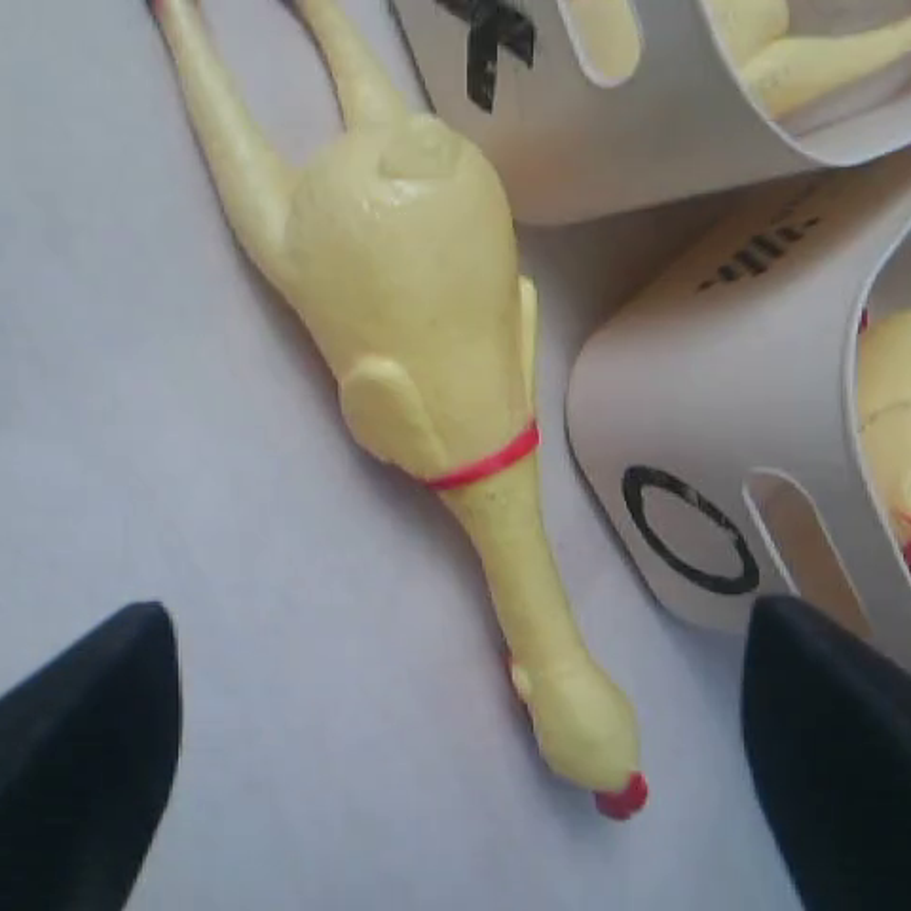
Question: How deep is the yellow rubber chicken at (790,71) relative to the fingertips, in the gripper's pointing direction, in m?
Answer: Around 0.283 m to go.

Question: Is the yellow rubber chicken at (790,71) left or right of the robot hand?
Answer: Right.

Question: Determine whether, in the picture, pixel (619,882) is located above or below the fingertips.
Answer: In the picture, pixel (619,882) is below the fingertips.

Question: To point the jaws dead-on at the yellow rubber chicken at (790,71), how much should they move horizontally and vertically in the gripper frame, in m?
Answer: Shift 0.129 m right and 0.070 m up.

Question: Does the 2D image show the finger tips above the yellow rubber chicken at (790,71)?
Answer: No.

